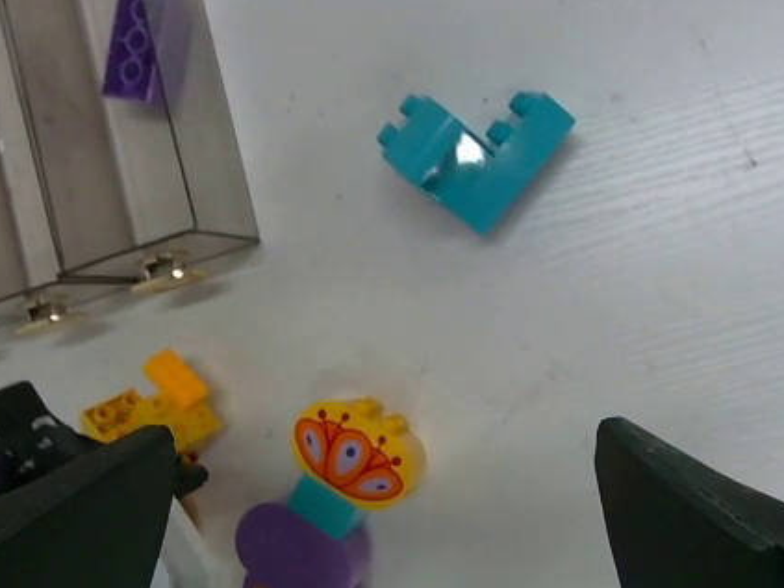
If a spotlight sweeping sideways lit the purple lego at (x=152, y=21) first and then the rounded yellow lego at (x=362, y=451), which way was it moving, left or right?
right
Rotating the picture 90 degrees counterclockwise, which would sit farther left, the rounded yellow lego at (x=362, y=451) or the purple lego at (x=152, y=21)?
the purple lego
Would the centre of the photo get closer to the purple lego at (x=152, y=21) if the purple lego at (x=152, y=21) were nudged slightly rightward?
yes
